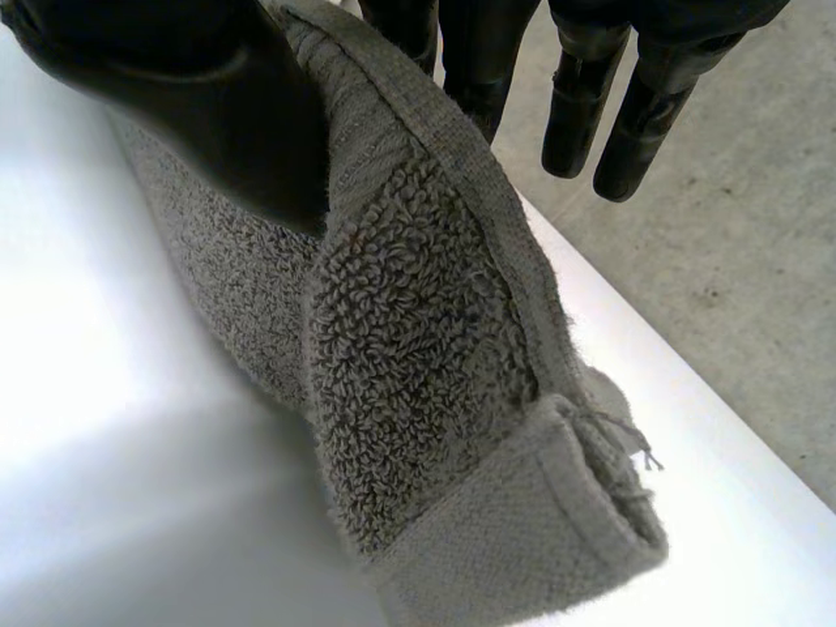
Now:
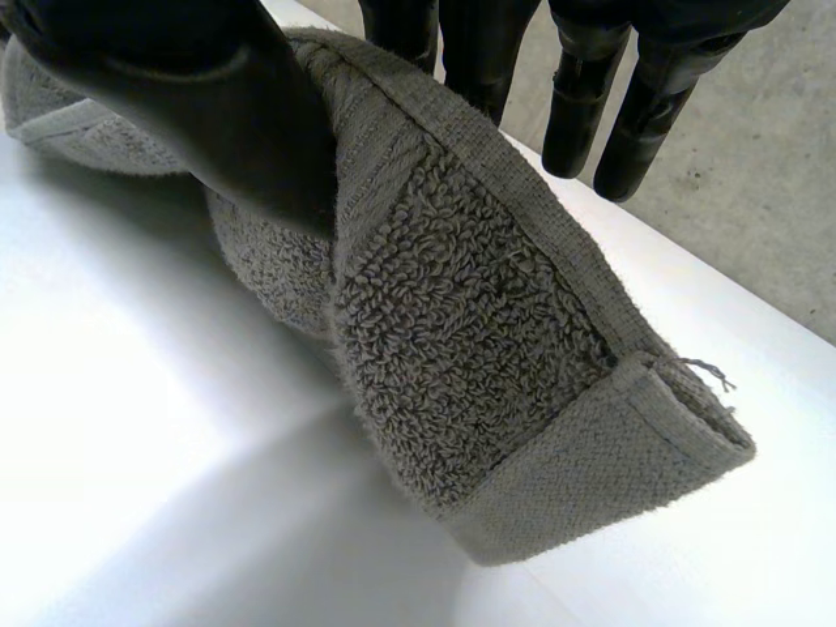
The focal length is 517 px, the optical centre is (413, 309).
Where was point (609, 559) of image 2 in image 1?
out of view
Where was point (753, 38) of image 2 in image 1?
[794, 177]
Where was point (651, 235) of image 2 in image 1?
[657, 342]
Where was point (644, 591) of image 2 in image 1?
out of view
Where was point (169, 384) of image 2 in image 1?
[140, 413]
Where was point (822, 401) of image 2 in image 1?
[804, 559]
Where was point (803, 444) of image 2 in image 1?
[784, 606]
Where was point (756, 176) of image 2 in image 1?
[772, 310]
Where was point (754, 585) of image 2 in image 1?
out of view
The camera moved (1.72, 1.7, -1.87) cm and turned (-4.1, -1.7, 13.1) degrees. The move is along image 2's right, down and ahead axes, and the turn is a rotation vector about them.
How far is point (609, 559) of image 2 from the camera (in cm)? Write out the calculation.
In image 1: out of view, so can't triangulate
Depth ≈ 25.4 cm
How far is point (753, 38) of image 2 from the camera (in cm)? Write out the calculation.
In image 1: (794, 177)
Lens distortion: small
Without the rotation = (794, 177) rotated by (4.1, 1.7, -13.1) degrees = (783, 44)
Disparity in x = 783 - 753 = 30 px
Pixels from centre = 783 - 413 = 370 px
Depth = (focal length * move right - pixels from centre * move ahead) / disparity = (517 * 1.72 - 370 * (-1.87)) / 30 = (889.24 - (-691.9)) / 30 = 1581.14 / 30 = 52.7 cm
